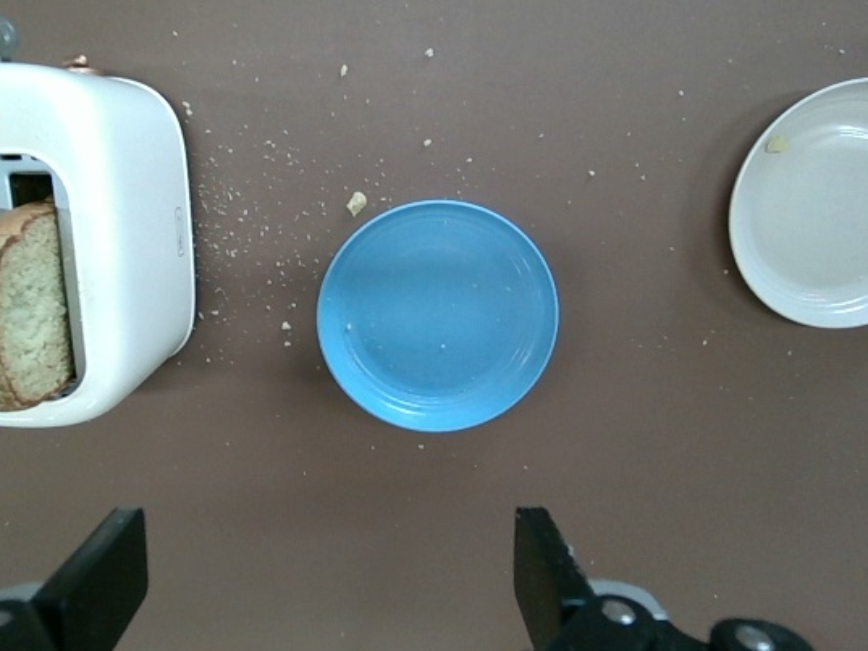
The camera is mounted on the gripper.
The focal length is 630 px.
- Which side, left or right, should the arm veer to avoid clipping the white toaster @ <5, 133>?
A) left
B) right
- B
- Cropping away the half of the image without the white toaster @ <5, 133>, which half would be kept, right or left?
A) right
B) left
- B
